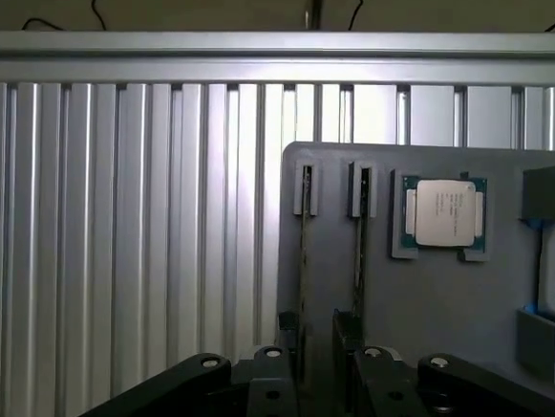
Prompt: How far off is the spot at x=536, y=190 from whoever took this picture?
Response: Estimated at 23.1 centimetres.

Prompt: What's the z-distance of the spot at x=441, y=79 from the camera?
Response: 25.8 centimetres, roughly.

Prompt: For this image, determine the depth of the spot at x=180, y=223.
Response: It's about 26.4 centimetres away.

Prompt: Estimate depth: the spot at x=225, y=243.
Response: I'd estimate 26.4 centimetres.

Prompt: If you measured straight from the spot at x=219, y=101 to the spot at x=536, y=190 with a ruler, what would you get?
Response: It comes to 21.6 centimetres.

